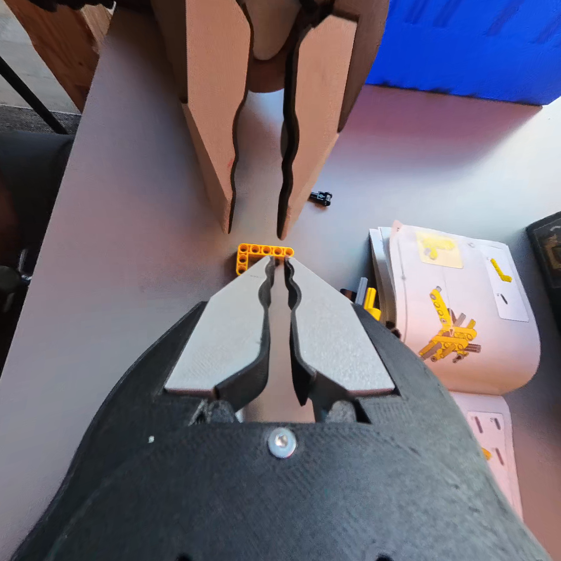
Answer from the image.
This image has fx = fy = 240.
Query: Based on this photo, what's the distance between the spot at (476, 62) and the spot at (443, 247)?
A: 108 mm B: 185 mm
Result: B
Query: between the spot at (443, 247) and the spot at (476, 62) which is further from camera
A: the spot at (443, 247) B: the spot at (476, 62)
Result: B
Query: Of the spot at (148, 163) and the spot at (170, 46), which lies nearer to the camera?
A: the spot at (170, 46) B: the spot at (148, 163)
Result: A
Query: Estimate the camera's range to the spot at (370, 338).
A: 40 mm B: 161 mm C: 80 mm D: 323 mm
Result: C
